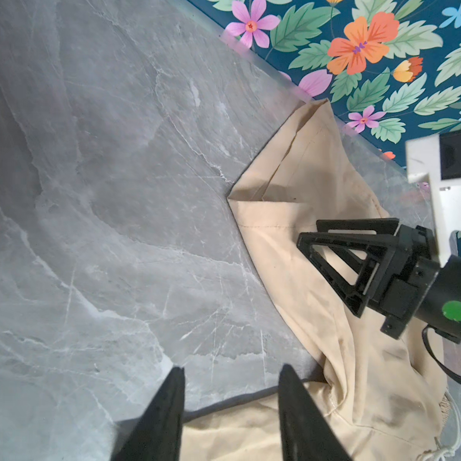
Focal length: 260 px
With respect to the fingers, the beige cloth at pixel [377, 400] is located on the right.
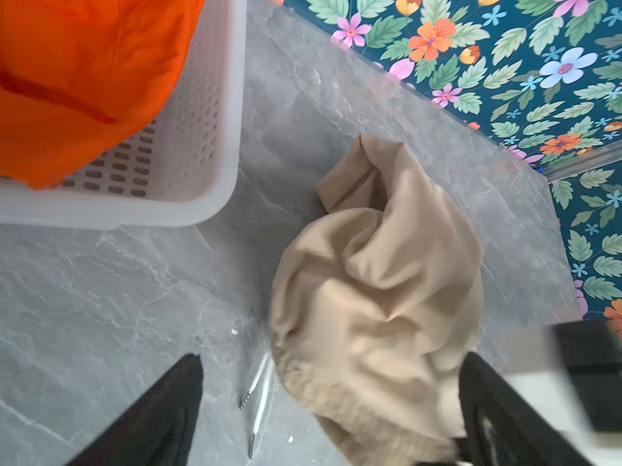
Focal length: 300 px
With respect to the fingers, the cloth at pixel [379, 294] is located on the right.
